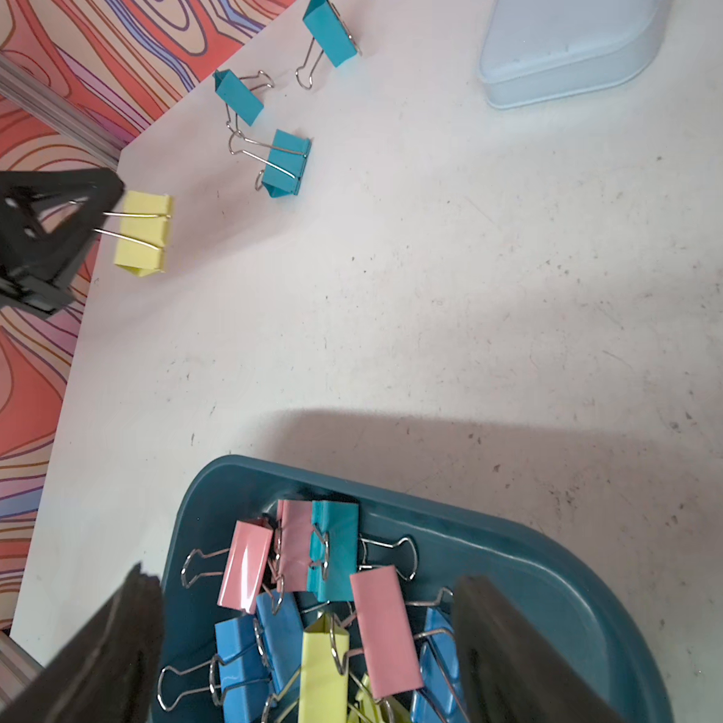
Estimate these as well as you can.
Q1. Could you tell me whether the pink clip near (389, 647) would fit into a gap 10 mm wide? Reply YES or NO.
A1. NO

Q2. Could you tell me whether the blue clip near (336, 517) would fit into a gap 40 mm wide? Reply YES or NO.
A2. YES

Q3. Of the two, the yellow clip near (145, 215) and the pink clip near (389, 647), which one is farther back? Tell me briefly.
A3. Looks like the yellow clip.

